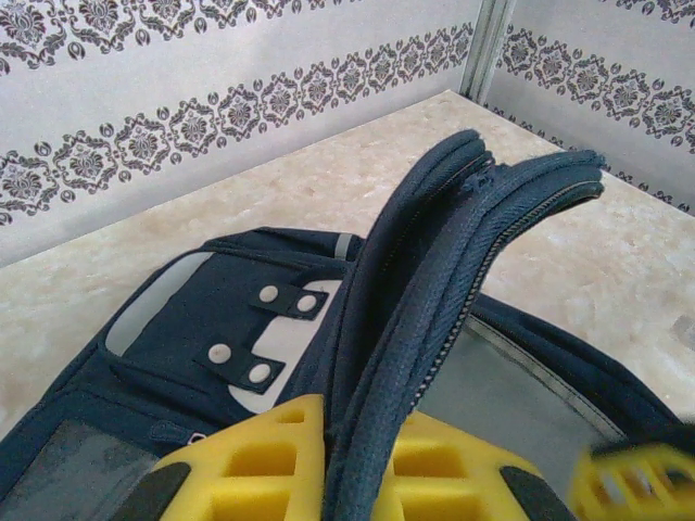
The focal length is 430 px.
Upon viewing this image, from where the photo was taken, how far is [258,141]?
1.832 feet

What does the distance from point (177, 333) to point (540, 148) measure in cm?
57.1

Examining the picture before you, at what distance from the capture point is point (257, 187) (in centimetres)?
53.4

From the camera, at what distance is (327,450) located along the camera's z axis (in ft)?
0.240

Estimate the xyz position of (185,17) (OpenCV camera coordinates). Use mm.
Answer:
(-152, -242, 415)

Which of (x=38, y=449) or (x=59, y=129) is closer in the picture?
(x=38, y=449)

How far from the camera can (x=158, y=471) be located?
6.2cm

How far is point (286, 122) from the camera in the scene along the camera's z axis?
1.862 ft

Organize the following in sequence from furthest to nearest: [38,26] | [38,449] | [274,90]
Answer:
[274,90], [38,26], [38,449]

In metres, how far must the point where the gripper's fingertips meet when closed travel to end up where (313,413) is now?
0.015

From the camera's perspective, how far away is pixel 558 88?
671mm

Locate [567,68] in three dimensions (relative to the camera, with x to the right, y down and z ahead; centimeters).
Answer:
(34.8, -29.9, 64.8)

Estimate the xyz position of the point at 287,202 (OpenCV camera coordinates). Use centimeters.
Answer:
(-6.4, -7.5, 51.8)

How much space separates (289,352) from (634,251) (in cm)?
43.0

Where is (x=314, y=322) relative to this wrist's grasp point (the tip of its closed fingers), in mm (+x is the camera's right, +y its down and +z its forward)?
(-20, 9, 222)

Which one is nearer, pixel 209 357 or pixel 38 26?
pixel 209 357

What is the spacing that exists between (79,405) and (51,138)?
0.878 ft

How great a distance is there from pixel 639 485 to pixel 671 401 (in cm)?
28.7

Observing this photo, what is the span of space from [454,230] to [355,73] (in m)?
0.586

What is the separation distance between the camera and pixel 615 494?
0.153 meters

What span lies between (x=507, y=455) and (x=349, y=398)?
2.9 centimetres

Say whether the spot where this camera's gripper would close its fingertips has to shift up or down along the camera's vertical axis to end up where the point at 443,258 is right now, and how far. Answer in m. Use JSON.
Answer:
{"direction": "up", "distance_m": 0.035}

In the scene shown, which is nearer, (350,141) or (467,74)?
(350,141)

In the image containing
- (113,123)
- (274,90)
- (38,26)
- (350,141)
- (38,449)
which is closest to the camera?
(38,449)

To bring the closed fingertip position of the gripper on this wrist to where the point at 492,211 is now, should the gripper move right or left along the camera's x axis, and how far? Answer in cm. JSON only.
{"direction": "right", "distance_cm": 2.7}

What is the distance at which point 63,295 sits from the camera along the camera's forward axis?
0.407 metres

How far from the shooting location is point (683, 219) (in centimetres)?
53.5
